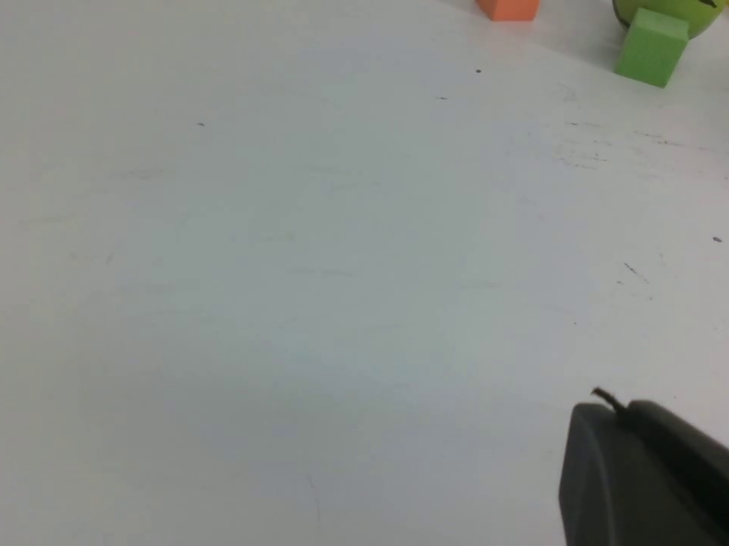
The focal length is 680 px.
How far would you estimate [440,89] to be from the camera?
16.58 inches

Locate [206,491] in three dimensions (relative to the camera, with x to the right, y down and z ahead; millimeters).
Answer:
(-50, 70, 216)

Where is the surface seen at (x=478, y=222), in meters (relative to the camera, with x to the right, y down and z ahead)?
(0.055, -0.025, 0.335)

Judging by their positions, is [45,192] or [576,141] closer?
[45,192]

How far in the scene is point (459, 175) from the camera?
1.183ft

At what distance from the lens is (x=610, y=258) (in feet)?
1.087

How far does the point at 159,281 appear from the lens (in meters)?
0.275

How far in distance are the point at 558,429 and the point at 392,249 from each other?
10.7cm

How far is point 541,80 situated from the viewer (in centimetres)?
45.0

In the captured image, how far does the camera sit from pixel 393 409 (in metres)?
0.249

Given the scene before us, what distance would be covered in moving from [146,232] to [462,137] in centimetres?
18.4

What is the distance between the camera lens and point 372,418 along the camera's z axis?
0.245 meters

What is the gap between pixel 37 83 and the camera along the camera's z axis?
359mm

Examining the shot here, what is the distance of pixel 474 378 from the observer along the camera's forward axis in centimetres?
26.6

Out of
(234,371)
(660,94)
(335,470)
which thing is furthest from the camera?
(660,94)

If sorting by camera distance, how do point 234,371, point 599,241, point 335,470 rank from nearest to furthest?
point 335,470 → point 234,371 → point 599,241

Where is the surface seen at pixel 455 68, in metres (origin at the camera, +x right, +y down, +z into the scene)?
(0.058, -0.131, 0.443)

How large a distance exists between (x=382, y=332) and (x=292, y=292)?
0.134 ft

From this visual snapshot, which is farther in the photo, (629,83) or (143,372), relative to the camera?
(629,83)

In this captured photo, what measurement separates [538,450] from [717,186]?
229 mm

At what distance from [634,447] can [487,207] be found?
25.2cm

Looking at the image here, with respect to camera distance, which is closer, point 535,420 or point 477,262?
point 535,420

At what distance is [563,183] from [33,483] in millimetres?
286
